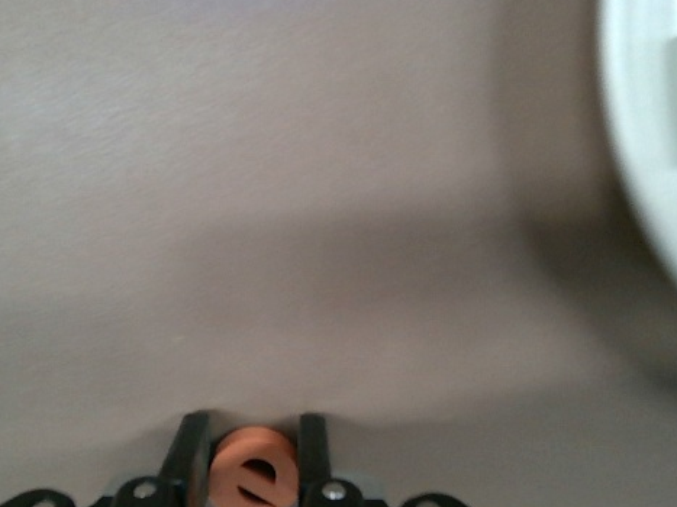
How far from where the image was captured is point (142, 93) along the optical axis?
14.4cm

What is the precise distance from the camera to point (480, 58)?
14.5 centimetres

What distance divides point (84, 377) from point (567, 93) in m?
0.151

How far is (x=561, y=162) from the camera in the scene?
14.9cm

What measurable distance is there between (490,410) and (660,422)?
46 millimetres

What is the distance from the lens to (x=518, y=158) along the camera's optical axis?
5.85 inches

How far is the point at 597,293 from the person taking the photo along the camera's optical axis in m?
0.154

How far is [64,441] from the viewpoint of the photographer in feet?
0.514

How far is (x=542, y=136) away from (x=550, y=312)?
46mm

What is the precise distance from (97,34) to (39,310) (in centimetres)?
7.7

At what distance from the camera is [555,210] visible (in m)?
0.151

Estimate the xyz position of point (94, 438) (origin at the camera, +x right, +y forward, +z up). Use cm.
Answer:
(-7.0, 15.7, -5.4)

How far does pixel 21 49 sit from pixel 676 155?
0.552 feet

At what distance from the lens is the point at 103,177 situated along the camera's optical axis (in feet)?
0.482

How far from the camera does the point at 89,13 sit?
0.141 meters

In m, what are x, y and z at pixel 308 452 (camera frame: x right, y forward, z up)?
(-0.008, 0.135, -0.048)

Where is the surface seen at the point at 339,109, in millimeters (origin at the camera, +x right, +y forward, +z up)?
(0, 146, 38)

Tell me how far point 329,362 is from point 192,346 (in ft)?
0.126
